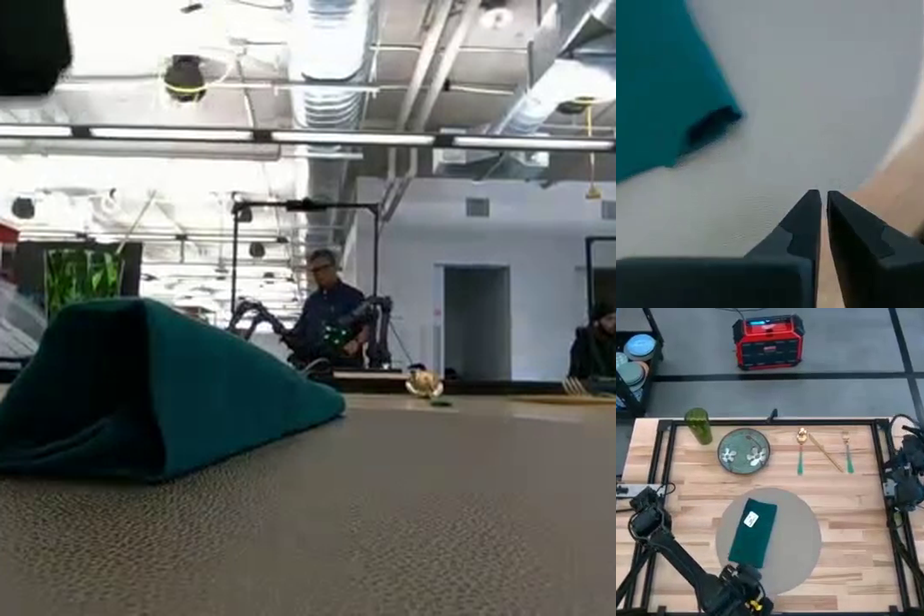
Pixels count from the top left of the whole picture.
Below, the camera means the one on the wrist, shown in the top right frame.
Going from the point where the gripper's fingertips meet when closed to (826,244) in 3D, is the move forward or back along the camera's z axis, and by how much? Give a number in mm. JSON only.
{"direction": "forward", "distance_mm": 69}

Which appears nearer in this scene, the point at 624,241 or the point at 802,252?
the point at 802,252

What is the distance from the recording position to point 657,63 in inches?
6.53

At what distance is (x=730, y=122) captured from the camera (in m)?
0.179

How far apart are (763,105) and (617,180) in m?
0.096

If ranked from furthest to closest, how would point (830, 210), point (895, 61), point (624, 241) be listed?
point (895, 61) > point (624, 241) > point (830, 210)

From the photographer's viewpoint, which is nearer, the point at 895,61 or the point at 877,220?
the point at 877,220

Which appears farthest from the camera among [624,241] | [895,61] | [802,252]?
[895,61]

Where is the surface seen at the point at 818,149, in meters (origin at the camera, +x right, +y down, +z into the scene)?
(0.033, -0.003, 0.183)

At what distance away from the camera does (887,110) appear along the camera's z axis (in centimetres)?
19.1

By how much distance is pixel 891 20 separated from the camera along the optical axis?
20.0 centimetres

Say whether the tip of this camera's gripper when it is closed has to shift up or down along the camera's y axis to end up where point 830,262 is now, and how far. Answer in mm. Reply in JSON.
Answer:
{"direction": "down", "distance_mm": 50}

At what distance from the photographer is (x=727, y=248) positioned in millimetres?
170

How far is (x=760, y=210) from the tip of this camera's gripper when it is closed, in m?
0.075

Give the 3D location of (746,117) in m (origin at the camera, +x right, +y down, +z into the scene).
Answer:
(-0.014, -0.023, 0.180)

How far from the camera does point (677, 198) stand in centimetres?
17.1

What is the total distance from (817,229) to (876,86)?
154mm

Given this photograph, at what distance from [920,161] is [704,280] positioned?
194 millimetres

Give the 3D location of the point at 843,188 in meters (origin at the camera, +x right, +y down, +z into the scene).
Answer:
(0.049, 0.023, 0.182)

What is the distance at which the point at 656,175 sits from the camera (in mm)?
171

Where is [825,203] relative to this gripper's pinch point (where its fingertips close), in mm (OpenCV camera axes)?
(8, 8, 44)

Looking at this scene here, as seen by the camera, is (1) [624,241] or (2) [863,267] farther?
(1) [624,241]

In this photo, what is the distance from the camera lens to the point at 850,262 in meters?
0.072

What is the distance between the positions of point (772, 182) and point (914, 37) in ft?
0.507

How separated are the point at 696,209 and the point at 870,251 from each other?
13.0 cm

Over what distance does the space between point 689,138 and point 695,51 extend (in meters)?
0.051

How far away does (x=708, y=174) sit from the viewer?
17.4cm
